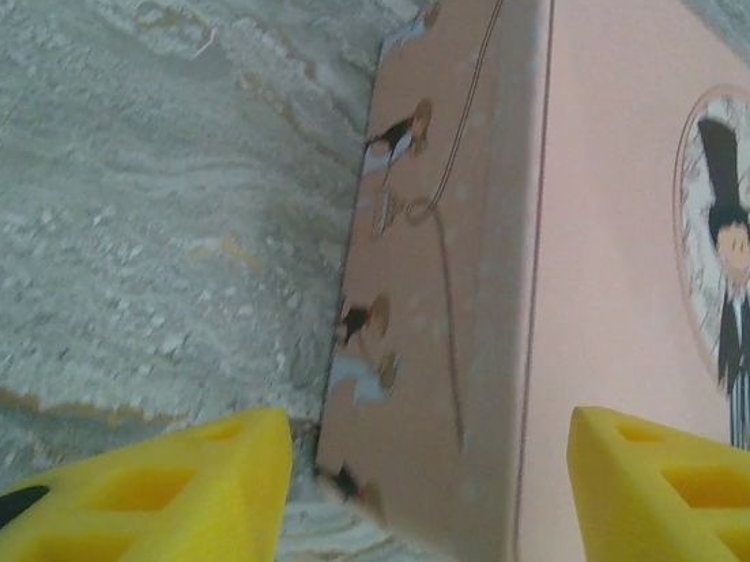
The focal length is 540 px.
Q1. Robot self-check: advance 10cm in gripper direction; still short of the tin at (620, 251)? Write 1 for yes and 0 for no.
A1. 0

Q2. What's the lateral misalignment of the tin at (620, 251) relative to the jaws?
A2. 4.9cm to the right

